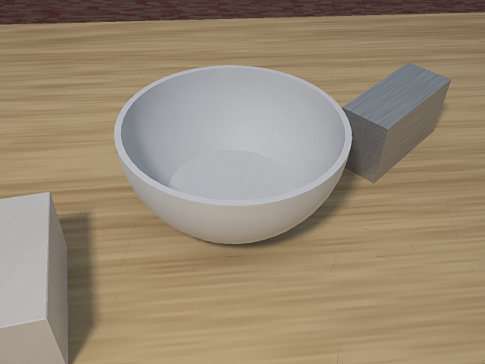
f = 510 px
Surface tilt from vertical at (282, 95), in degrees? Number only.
10
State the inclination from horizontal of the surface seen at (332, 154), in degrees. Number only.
72
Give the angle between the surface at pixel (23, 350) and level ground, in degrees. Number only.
90
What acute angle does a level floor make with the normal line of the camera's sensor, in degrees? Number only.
42
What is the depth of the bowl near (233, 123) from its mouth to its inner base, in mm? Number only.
52
